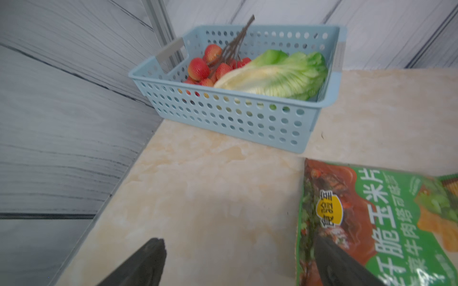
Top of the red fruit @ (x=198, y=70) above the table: 7.0 centimeters
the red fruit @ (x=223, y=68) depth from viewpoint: 27.3 centimeters
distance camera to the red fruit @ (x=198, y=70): 28.0 centimeters
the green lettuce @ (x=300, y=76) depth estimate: 21.1 centimeters
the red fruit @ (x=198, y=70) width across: 3.6 centimeters
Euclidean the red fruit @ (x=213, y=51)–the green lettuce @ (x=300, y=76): 16.7 centimeters
